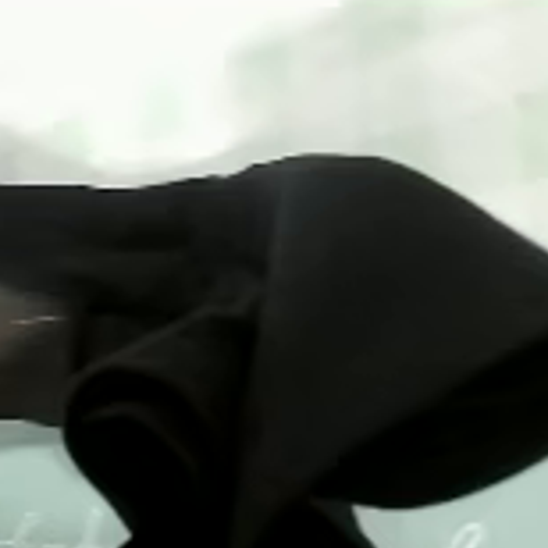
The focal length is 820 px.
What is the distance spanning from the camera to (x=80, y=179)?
1.803 feet

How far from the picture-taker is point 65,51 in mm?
571

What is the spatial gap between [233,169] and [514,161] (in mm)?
163

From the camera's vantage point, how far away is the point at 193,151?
49.2 centimetres

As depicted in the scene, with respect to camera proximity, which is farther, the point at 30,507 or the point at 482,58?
the point at 30,507

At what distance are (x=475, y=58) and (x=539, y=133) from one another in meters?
0.050

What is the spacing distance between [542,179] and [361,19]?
0.434 ft

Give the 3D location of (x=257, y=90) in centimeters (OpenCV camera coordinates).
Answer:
(-0.9, -10.3, 46.9)

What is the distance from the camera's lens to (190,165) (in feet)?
1.615

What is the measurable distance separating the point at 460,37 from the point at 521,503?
21.7 cm

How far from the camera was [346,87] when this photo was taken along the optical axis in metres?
0.434

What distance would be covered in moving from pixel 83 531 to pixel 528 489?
0.290 m

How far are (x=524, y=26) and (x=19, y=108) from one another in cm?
36.7

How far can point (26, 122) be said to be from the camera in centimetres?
59.1

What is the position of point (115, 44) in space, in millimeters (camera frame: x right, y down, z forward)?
(-104, -150, 542)

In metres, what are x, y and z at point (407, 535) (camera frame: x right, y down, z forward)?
(0.064, 0.125, 0.384)

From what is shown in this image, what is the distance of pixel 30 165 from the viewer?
0.583 m

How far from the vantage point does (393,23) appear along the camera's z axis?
0.423 m

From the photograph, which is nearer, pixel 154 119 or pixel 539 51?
pixel 539 51

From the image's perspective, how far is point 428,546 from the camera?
378 mm

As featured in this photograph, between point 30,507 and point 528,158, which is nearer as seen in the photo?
point 528,158
